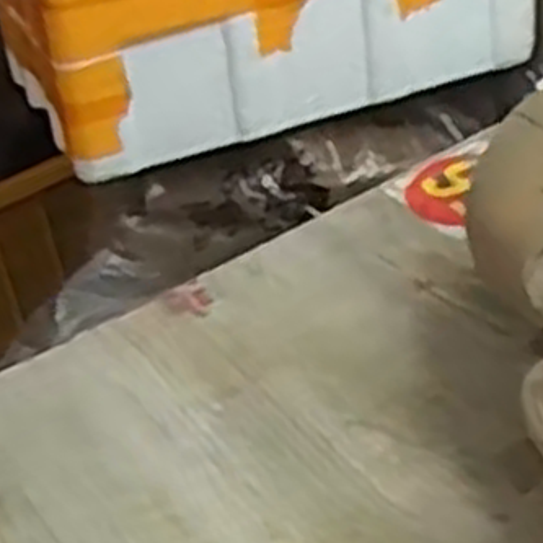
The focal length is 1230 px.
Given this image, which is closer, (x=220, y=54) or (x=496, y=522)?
(x=496, y=522)

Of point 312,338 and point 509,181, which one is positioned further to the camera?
point 312,338

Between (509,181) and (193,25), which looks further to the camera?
(193,25)

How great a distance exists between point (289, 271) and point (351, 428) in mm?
185

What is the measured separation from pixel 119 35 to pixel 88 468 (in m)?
0.320

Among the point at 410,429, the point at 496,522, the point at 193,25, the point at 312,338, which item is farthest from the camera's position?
the point at 193,25

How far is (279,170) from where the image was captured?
1.004 metres

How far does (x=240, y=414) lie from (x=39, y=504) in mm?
127

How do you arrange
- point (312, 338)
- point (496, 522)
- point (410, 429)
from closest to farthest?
point (496, 522)
point (410, 429)
point (312, 338)

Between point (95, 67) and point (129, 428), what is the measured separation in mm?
275

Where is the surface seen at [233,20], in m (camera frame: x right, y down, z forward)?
(-0.028, -0.183, 0.891)

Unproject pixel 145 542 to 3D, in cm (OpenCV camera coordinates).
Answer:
(-6.7, 14.5, 69.2)

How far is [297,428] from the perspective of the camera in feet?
2.438

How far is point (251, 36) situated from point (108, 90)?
113 mm

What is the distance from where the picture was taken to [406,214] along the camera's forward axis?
91.7 cm

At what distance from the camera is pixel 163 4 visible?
87.7cm

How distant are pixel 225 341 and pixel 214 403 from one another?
0.056 metres

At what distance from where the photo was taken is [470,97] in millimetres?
1034

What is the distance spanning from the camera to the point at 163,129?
940 millimetres

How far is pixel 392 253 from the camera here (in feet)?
2.915

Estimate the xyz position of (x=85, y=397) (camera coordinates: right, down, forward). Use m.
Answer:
(-0.115, 0.077, 0.788)

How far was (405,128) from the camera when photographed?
1.031m

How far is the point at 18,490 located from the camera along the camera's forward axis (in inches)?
28.58
